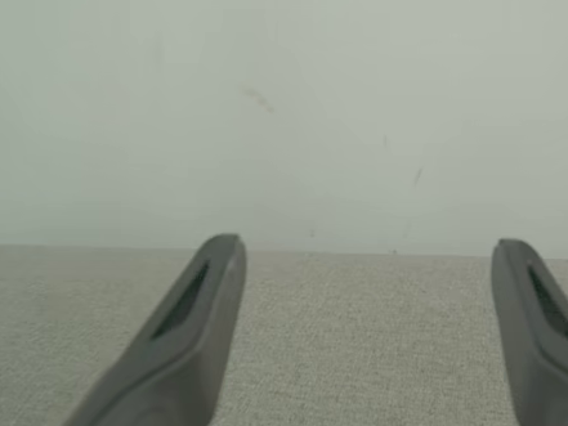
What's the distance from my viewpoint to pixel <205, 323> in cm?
9.0 centimeters.
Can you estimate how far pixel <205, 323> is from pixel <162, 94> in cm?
60.5 centimeters.
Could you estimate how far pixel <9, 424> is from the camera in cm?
31.8 centimeters.
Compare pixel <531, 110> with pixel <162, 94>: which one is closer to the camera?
Pixel <531, 110>.
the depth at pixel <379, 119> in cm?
60.8 centimeters.
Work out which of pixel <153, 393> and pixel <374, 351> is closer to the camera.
Pixel <153, 393>.
